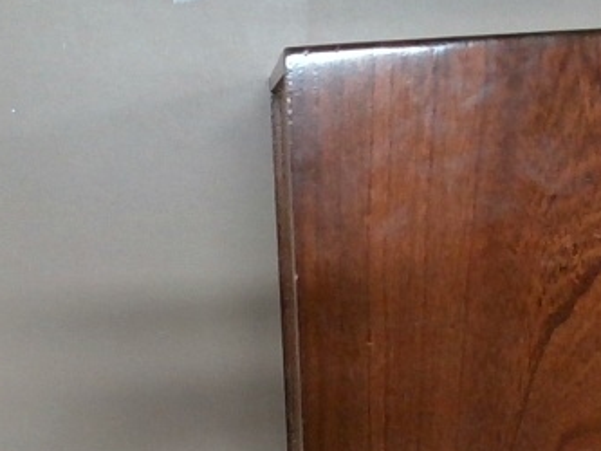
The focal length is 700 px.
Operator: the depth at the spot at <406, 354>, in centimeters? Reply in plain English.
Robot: Maybe 36.7 centimeters.
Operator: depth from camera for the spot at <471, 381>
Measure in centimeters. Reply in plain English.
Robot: I'd estimate 37.3 centimeters.
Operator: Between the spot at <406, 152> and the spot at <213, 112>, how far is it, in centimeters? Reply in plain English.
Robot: I get 23.1 centimeters.
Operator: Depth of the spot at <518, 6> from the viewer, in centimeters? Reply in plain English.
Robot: About 55.6 centimeters.
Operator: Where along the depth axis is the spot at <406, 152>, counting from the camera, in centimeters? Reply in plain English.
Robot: 35.4 centimeters.
